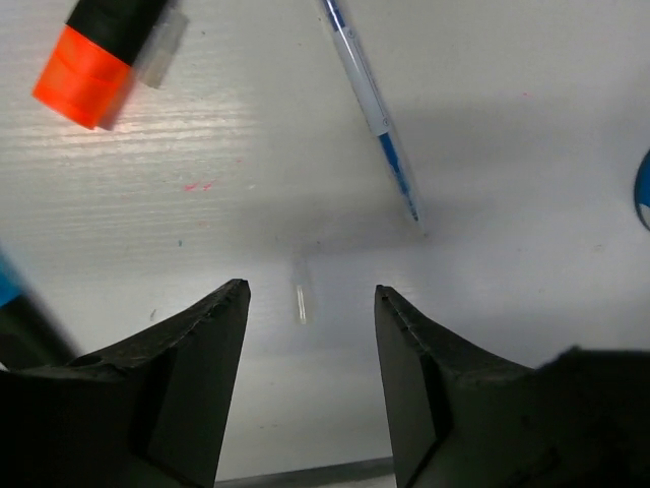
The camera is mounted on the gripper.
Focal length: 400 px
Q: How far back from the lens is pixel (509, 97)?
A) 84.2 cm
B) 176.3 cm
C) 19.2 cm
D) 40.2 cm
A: C)
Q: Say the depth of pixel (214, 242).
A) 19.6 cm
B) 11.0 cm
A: A)
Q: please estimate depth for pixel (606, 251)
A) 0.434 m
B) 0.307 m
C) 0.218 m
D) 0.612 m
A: C)
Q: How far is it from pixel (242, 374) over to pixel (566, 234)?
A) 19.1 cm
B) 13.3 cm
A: A)
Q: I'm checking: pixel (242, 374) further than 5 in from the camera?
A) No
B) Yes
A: B)
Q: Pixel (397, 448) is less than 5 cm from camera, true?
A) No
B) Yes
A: A)
